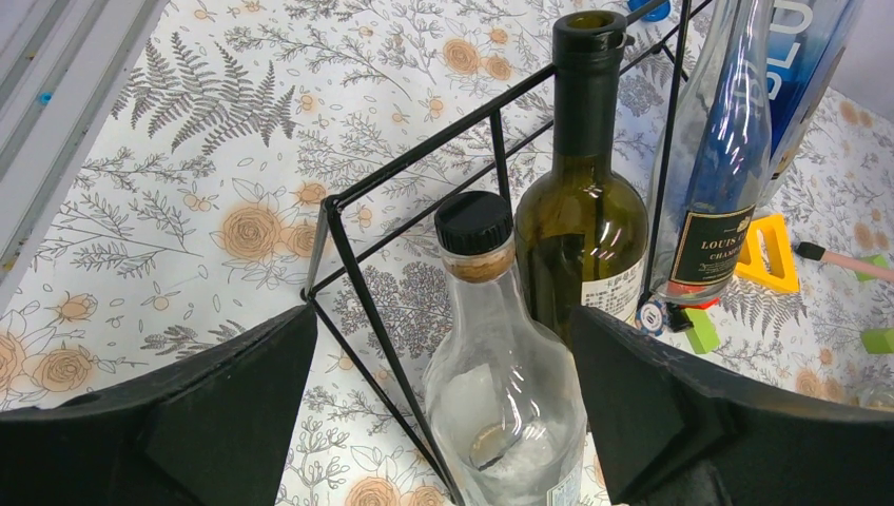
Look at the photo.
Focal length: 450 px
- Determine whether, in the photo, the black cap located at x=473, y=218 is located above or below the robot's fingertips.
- In the photo, the black cap located at x=473, y=218 is above the robot's fingertips.
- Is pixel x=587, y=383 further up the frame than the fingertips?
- No.
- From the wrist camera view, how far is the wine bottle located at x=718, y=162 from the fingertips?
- It measures 11.2 in.
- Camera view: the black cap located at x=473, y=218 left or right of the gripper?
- Right, judging by the image.
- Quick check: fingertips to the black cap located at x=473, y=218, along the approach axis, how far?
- Looks like 1.4 in.
